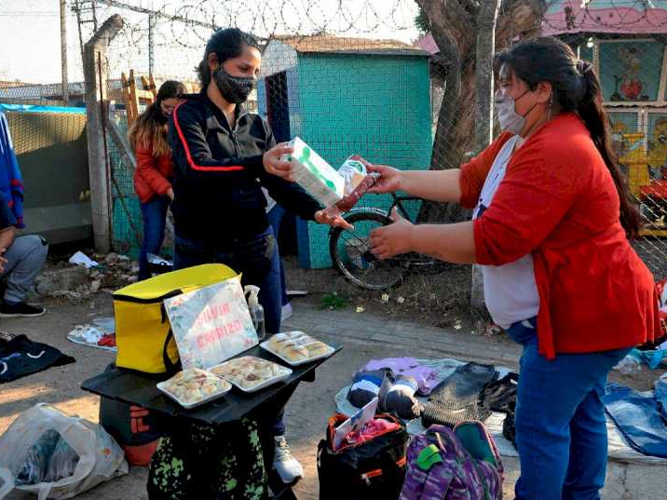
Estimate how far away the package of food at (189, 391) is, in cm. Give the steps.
Opposite edges: (157, 384), (231, 387)
Physical size ≈ 23.5 cm
Size in the image = √((231 − 157)² + (387 − 384)²) = 74 px
Focal length ≈ 610 px
Depth = focal length × physical size / size in the image = 610 × 23.5 / 74 = 193.7 cm
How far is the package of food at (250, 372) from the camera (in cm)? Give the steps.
Opposite edges: (208, 370), (292, 372)
Physical size ≈ 28.7 cm
Size in the image = √((292 − 208)² + (372 − 370)²) = 84 px
Depth = focal length × physical size / size in the image = 610 × 28.7 / 84 = 208.4 cm
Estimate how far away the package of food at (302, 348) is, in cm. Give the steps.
Opposite edges: (260, 344), (335, 350)
Physical size ≈ 28.5 cm
Size in the image = √((335 − 260)² + (350 − 344)²) = 75 px
Depth = focal length × physical size / size in the image = 610 × 28.5 / 75 = 231.8 cm
